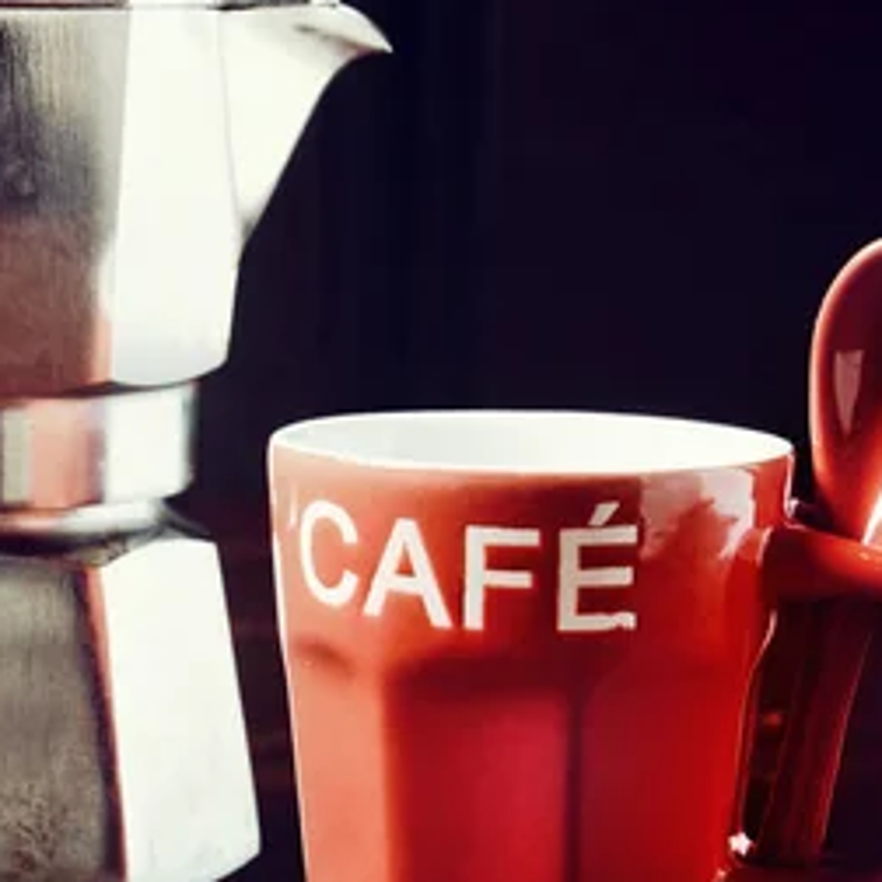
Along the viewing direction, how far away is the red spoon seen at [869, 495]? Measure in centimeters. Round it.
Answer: The red spoon seen at [869, 495] sits about 52cm away.
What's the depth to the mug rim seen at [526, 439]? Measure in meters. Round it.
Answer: About 0.56m.
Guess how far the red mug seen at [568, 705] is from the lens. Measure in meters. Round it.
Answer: Around 0.51m.
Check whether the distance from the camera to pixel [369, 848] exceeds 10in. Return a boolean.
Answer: True
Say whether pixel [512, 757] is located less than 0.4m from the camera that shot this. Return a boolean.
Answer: False
